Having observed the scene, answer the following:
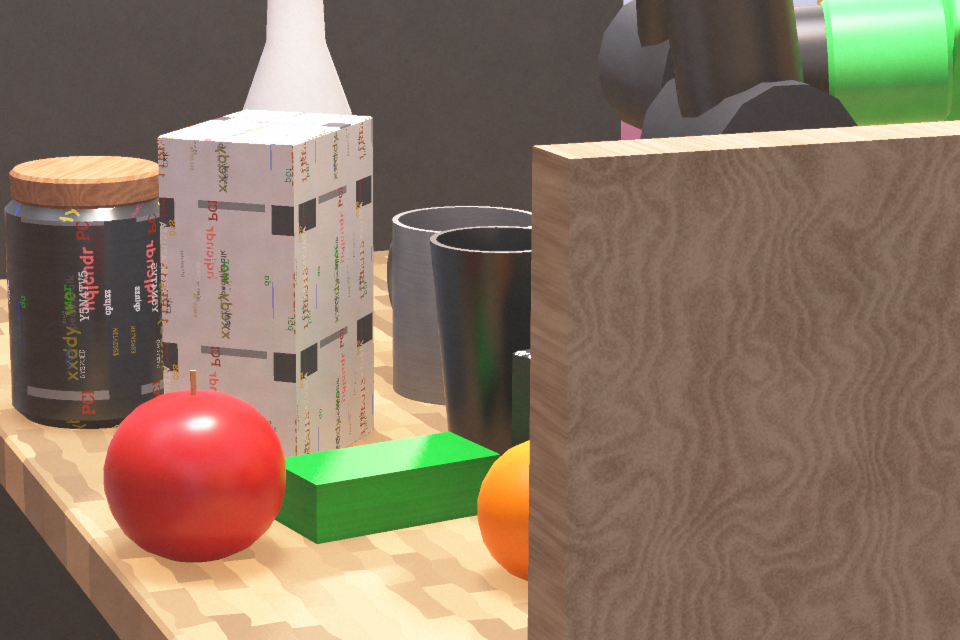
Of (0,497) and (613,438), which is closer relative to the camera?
(613,438)

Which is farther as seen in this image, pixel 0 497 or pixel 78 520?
pixel 0 497

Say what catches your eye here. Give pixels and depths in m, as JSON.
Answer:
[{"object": "block", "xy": [383, 486], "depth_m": 1.036}, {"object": "box", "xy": [272, 269], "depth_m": 1.095}]

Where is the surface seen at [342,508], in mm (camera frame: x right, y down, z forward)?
(-59, 80, 1028)

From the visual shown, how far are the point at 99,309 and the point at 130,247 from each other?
0.112 ft

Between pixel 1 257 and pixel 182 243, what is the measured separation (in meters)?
0.471

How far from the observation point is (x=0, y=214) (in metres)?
1.541

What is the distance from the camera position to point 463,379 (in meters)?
1.129

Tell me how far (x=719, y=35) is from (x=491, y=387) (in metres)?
0.222

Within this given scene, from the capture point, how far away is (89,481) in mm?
1113

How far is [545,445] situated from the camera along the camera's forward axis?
0.544 meters

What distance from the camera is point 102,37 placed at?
1542 millimetres

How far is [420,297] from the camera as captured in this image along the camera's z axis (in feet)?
4.078

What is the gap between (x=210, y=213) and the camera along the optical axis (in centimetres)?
109.9

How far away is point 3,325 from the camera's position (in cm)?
142.3

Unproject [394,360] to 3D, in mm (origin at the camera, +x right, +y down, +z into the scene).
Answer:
(-45, 21, 1273)

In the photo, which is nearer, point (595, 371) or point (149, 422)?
point (595, 371)

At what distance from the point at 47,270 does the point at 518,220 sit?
10.23 inches
